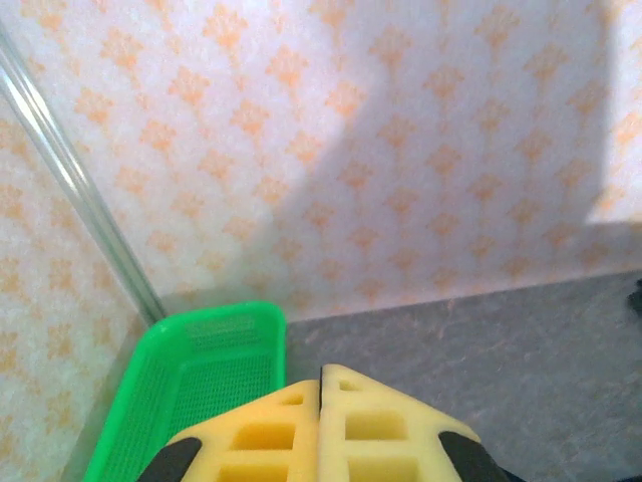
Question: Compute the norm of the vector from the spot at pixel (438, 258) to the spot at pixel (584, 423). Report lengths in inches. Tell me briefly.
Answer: The spot at pixel (438, 258) and the spot at pixel (584, 423) are 13.0 in apart.

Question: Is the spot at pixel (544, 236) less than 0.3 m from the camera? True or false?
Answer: false

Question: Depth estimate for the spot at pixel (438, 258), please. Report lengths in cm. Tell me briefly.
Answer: From the viewpoint of this photo, the spot at pixel (438, 258) is 74.4 cm away.

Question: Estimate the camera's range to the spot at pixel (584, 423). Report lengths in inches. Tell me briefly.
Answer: The spot at pixel (584, 423) appears at a camera distance of 21.4 in.

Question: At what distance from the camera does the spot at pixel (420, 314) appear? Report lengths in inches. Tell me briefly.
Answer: The spot at pixel (420, 314) has a depth from the camera of 29.5 in.

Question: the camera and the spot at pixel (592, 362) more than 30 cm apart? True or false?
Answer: true

